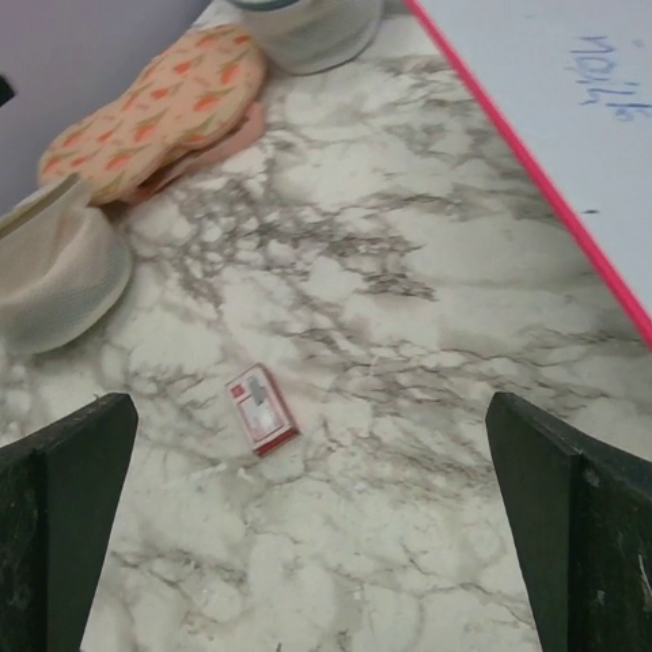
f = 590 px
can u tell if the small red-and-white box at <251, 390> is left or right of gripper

left

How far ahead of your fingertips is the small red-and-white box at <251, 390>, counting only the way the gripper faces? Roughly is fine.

0.19 m

